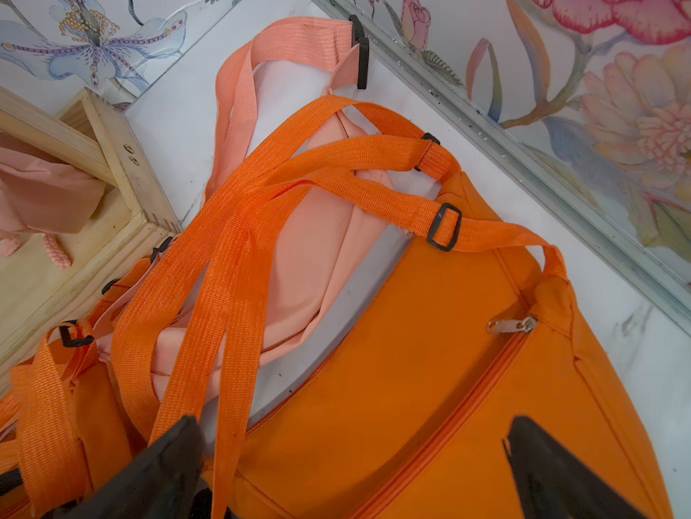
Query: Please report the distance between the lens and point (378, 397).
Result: 23.6 cm.
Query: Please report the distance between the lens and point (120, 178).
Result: 34.8 cm.
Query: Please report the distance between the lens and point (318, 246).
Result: 24.4 cm.
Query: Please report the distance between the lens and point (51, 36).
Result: 40.4 cm.
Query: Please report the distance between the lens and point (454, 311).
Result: 23.4 cm.
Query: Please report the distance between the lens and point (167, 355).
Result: 24.9 cm.
